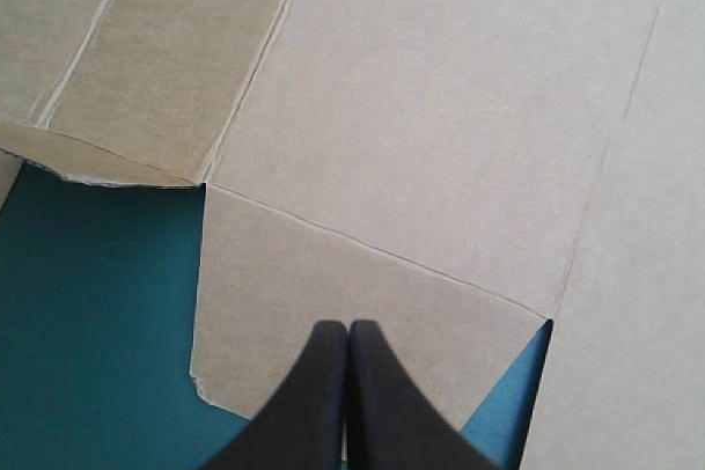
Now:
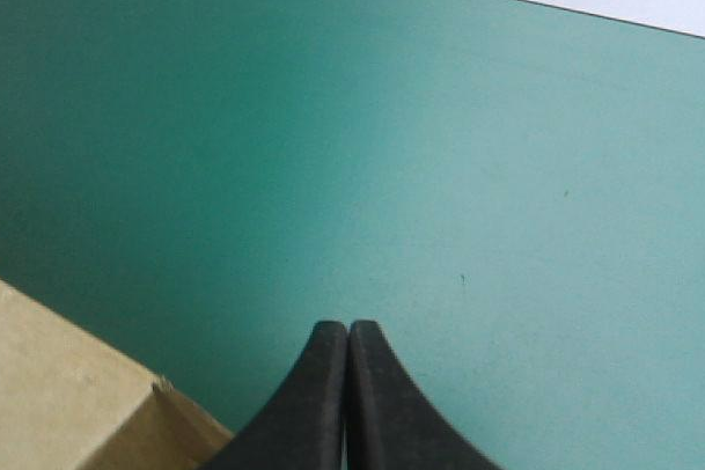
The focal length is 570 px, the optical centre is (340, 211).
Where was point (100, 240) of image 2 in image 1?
out of view
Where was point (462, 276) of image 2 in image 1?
out of view
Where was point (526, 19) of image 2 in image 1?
out of view
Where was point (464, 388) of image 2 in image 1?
out of view
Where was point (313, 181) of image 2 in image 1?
out of view
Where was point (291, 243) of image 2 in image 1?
out of view
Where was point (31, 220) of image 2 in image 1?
out of view
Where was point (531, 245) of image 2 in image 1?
out of view
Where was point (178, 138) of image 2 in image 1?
out of view
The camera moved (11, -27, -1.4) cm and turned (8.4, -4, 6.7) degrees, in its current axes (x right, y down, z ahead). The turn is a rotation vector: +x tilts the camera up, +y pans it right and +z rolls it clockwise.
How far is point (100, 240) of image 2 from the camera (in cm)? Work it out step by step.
Match in image 1: out of view, so can't triangulate
Depth by eye: about 40.8 cm
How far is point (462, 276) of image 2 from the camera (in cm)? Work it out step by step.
Match in image 1: out of view, so can't triangulate
Depth by eye: about 36.7 cm
